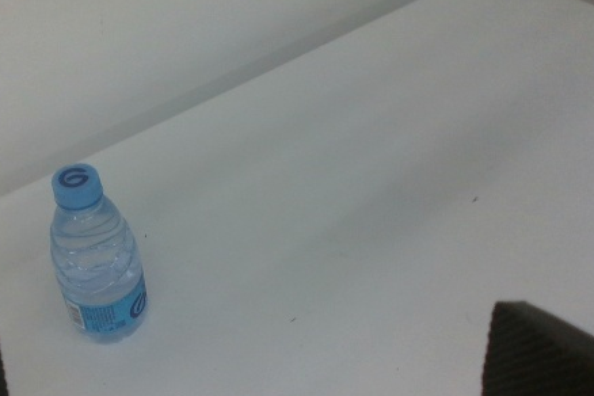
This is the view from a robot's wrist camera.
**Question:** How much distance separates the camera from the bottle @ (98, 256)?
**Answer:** about 0.428 m

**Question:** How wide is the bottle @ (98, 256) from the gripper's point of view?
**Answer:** about 0.061 m

